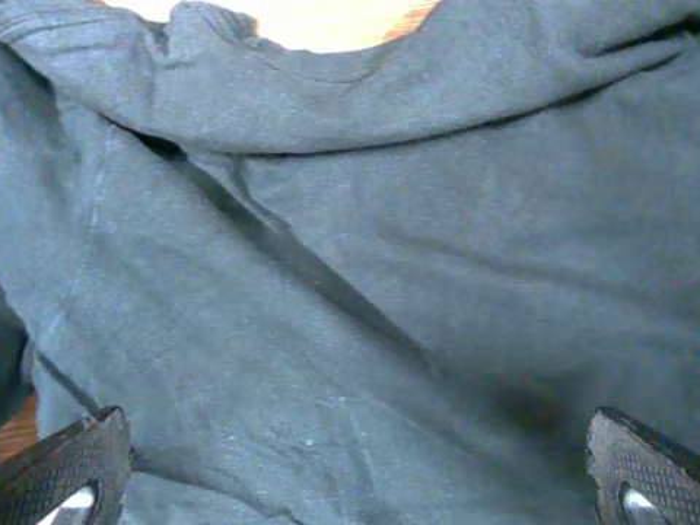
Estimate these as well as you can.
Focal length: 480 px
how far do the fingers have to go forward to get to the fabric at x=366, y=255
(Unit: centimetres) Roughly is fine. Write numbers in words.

Thirteen centimetres

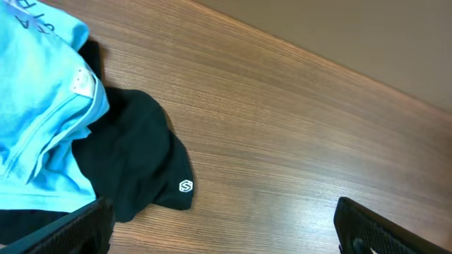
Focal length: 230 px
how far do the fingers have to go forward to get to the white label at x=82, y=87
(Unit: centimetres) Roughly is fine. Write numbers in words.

Fifteen centimetres

